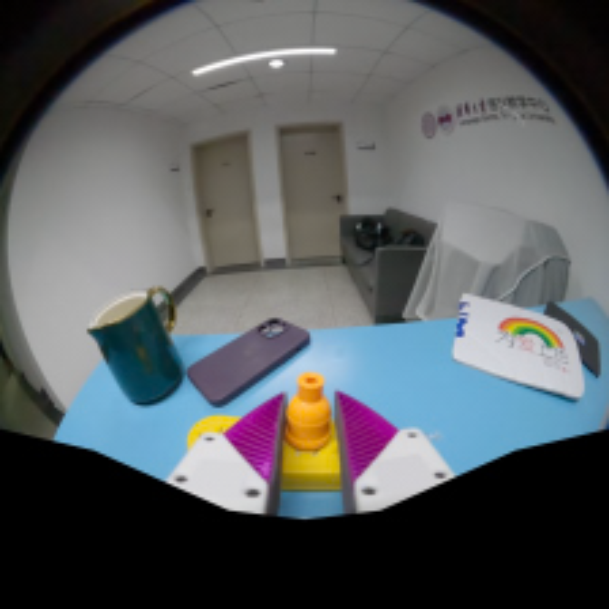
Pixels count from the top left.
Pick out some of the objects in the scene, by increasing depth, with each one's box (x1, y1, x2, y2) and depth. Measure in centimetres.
1. yellow plastic block: [188, 416, 340, 492], 13.7 cm
2. yellow round object: [188, 416, 239, 449], 17.8 cm
3. dark green pitcher: [87, 288, 185, 405], 20.5 cm
4. purple smartphone: [188, 318, 310, 405], 26.3 cm
5. grey sofa: [340, 207, 435, 324], 159.4 cm
6. black bag: [394, 228, 427, 247], 189.9 cm
7. black bag: [356, 218, 392, 250], 241.4 cm
8. beige door: [280, 125, 345, 258], 290.2 cm
9. beige door: [193, 136, 261, 269], 302.2 cm

